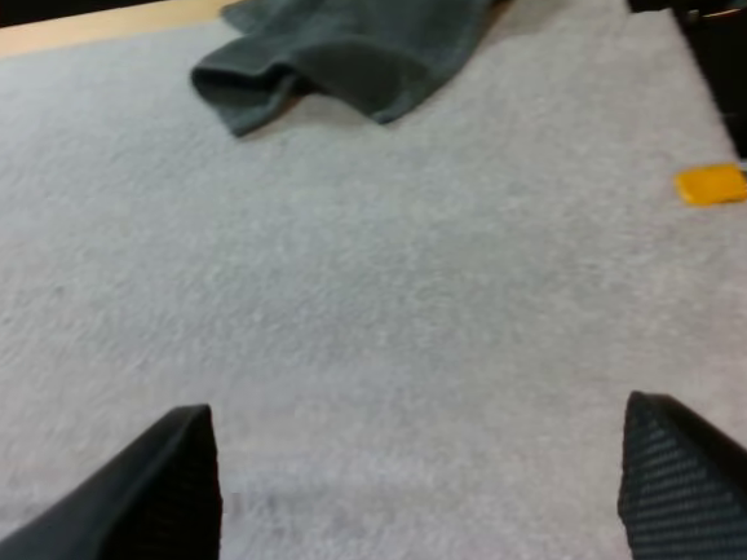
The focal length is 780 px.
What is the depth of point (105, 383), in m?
0.422
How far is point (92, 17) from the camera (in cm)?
71.3
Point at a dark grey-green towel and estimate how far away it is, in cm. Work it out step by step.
Pixel: (372, 31)
Edge pixels: (214, 52), (485, 27)
Apparent size = sqrt((485 - 214)^2 + (52 - 27)^2) = 272 px
Actual size: about 20.2 cm
Depth = focal length * actual size / apparent size = 780 * 20.2 / 272 = 57.9 cm
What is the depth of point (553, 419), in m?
0.362
